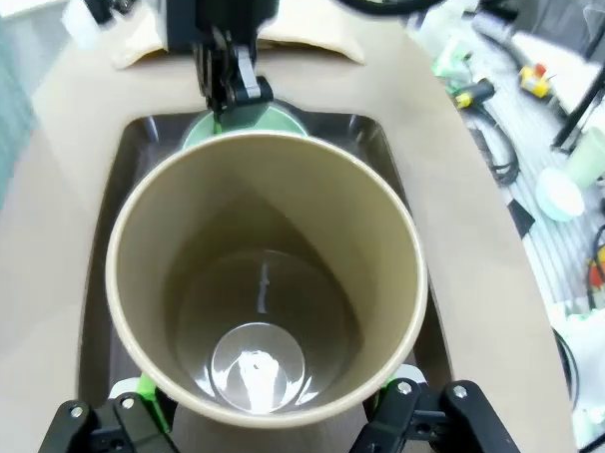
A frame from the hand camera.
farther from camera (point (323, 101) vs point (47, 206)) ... point (323, 101)
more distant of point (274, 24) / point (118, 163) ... point (274, 24)
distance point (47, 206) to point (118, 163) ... 9.6 centimeters
